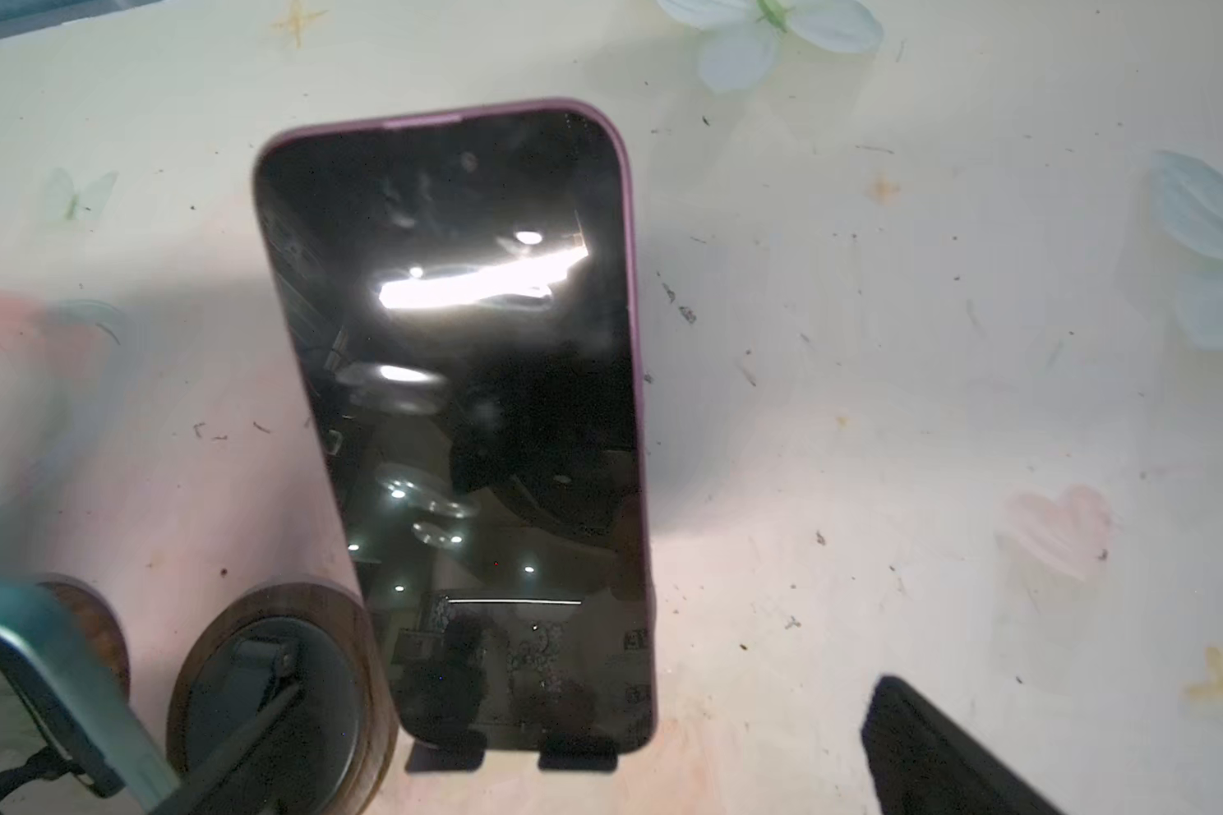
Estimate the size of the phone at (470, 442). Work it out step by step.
Actual size ~ 14.0 cm
Opposite edges: (434, 114), (504, 748)
Size in the image = sqrt((504 - 434)**2 + (748 - 114)**2) = 638 px
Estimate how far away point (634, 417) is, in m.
0.11
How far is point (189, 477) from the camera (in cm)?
25.2
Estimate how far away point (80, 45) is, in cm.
32.0
